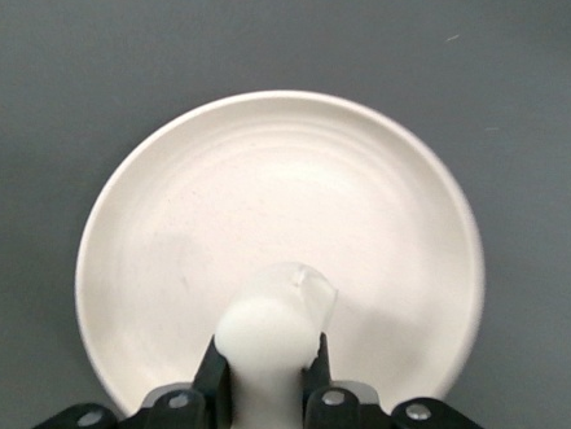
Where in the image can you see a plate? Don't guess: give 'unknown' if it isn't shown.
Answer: (285, 189)
